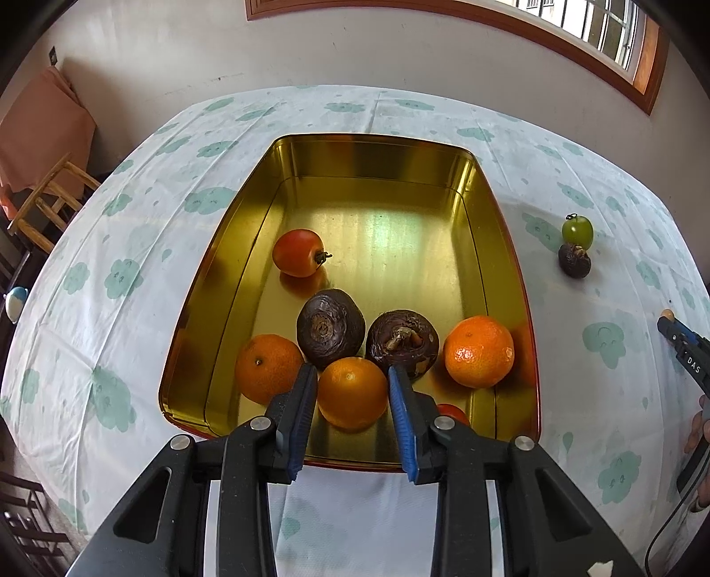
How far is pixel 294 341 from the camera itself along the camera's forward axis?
159 millimetres

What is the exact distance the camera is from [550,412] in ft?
0.434

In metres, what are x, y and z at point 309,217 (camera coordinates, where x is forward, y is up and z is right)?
(0.211, 0.068, -0.035)

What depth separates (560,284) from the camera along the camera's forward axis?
0.599ft

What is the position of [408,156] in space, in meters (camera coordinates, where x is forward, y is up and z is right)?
(0.210, 0.125, 0.048)

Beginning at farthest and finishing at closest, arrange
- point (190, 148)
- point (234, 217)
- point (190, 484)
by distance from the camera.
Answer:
point (190, 148)
point (234, 217)
point (190, 484)

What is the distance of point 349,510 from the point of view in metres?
0.111

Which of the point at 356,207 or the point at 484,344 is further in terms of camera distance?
the point at 356,207

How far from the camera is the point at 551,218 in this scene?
8.85 inches

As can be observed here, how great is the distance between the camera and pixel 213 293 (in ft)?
0.468

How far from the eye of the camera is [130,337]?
157 millimetres

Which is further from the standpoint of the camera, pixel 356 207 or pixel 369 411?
pixel 356 207

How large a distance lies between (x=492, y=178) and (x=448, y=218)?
10.6 cm

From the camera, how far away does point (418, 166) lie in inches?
8.52

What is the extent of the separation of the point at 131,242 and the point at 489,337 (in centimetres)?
31.8

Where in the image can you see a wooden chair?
(48, 199)

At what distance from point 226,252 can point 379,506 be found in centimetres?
16.9

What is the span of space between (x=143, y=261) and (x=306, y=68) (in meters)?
0.935
